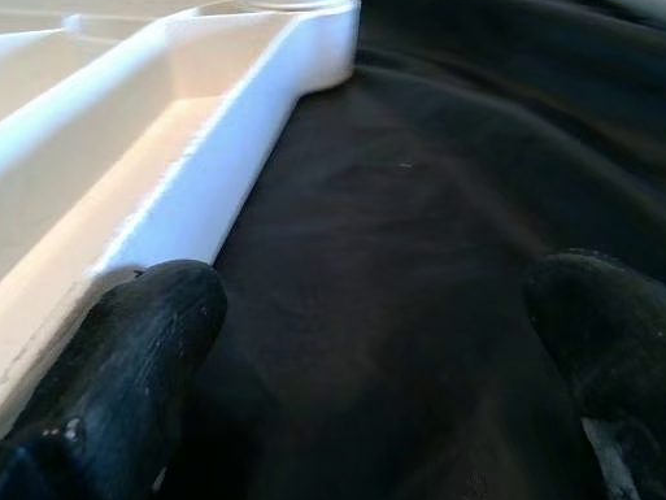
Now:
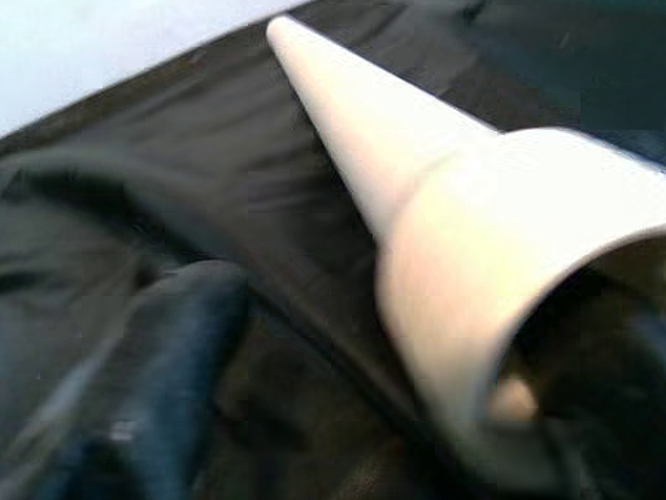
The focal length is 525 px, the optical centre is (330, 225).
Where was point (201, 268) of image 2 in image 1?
on the gripper
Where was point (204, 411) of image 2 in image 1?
on the gripper
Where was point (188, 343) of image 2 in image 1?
on the gripper
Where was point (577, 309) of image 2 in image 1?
on the gripper
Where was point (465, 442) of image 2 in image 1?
on the gripper
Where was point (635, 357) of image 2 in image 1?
on the gripper
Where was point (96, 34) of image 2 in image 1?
out of view
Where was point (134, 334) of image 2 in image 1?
on the gripper
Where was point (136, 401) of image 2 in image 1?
on the gripper
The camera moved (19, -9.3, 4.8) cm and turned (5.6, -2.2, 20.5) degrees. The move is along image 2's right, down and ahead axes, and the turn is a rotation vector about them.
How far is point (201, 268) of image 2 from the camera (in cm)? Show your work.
In image 1: it moves with the camera, so can't triangulate
Depth ≈ 9.1 cm
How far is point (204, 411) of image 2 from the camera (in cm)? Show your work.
In image 1: it moves with the camera, so can't triangulate
Depth ≈ 7.0 cm
